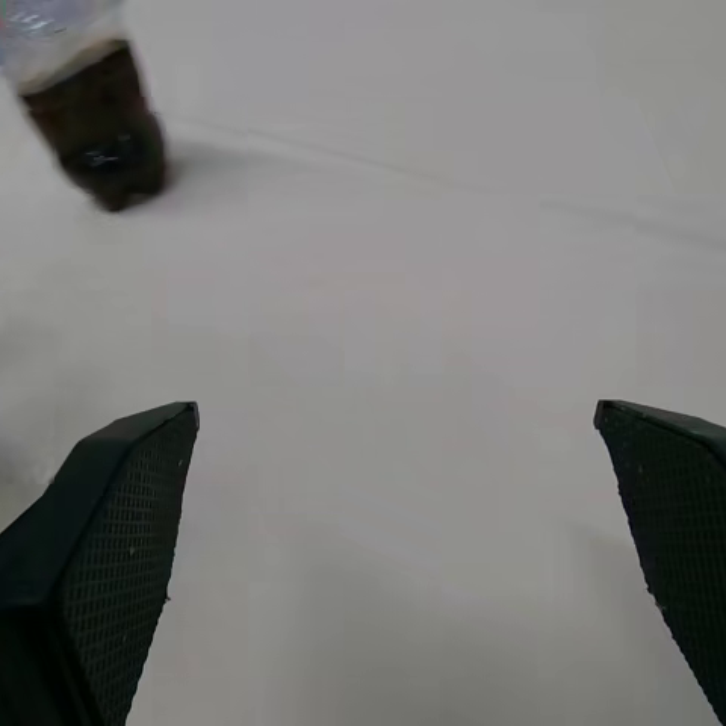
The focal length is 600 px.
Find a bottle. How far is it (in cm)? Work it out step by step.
Pixel: (70, 67)
Endpoints: (29, 115), (139, 80)
Apparent span = √((139 - 29)² + (115 - 80)²) = 115 px
Real span ≈ 6.1 cm
Depth = focal length × real span / apparent span = 600 × 6.1 / 115 = 31.8 cm
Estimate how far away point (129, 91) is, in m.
0.33
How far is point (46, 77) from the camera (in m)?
0.30
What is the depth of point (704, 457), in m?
0.07
